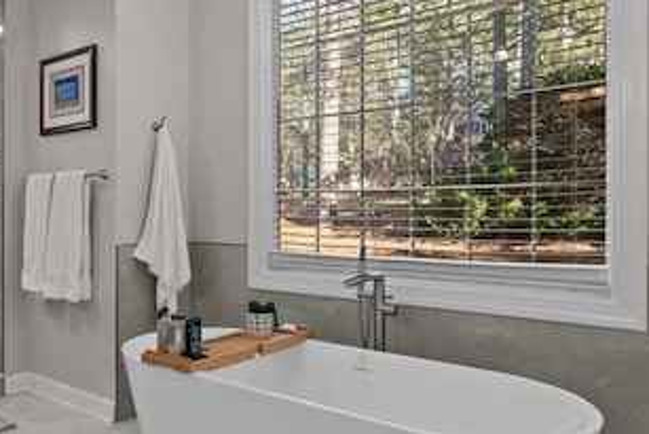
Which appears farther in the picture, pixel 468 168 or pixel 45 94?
pixel 45 94

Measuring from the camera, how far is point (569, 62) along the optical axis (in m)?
2.52

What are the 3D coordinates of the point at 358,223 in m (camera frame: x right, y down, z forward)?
(0.13, 0.03, 3.01)

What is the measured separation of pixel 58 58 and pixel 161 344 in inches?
74.7

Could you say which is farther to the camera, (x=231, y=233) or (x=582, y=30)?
(x=231, y=233)

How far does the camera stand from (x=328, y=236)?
3.10 meters

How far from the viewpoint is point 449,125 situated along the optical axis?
2750 mm

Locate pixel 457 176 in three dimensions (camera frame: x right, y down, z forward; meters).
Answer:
(0.51, -0.16, 2.73)

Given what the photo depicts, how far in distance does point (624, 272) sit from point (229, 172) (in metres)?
1.81

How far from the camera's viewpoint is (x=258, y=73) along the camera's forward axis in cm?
322

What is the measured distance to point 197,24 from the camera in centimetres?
344

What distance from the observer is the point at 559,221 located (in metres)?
2.55

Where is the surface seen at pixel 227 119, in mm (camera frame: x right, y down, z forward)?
(-528, -518, 3344)

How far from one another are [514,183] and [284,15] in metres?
1.41

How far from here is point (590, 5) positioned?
248 centimetres

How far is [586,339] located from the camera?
2.45 metres

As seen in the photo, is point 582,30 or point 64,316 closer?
point 582,30

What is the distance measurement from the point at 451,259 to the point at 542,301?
14.9 inches

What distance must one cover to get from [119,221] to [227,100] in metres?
0.86

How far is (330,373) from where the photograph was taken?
2.68m

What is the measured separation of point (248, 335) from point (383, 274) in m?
0.64
